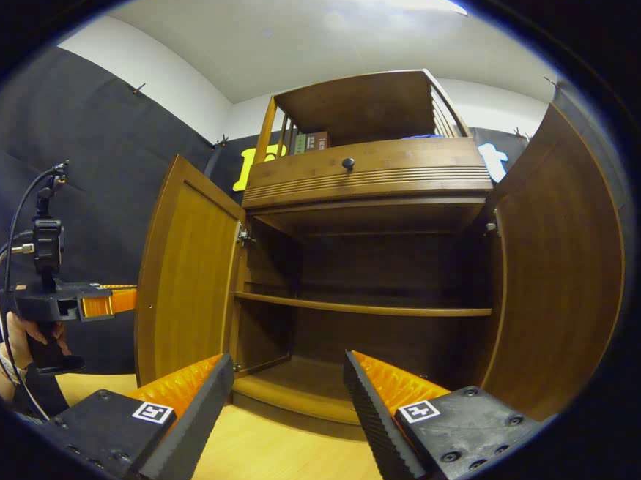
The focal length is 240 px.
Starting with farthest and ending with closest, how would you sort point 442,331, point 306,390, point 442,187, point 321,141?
point 321,141
point 442,331
point 306,390
point 442,187

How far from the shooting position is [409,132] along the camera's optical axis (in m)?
0.845

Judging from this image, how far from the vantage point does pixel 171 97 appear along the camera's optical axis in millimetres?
1255

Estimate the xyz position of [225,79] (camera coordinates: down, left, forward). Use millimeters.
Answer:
(-1826, 846, 1644)

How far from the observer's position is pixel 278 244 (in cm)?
71.3

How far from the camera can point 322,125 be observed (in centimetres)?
89.0

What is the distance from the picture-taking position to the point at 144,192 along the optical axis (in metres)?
0.812

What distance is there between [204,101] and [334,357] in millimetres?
2386

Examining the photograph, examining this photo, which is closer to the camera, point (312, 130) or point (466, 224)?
point (466, 224)

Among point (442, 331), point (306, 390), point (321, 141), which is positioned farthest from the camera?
point (321, 141)

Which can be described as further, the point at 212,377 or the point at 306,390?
the point at 306,390

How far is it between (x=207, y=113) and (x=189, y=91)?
321mm

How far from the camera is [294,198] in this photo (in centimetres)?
51.2

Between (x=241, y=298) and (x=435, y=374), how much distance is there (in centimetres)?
69.1

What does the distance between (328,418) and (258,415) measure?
0.178 m

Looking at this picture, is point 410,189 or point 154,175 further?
point 154,175

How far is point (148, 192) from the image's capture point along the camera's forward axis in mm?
830

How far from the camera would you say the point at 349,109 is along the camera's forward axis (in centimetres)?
78.1

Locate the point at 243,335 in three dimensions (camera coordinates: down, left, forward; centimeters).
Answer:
(28.3, 19.4, 53.6)

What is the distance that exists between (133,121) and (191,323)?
3.561ft

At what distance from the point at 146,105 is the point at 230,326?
4.107ft

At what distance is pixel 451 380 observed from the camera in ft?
1.571

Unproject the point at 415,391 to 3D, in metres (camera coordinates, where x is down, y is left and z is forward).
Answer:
(0.080, -0.049, 0.083)
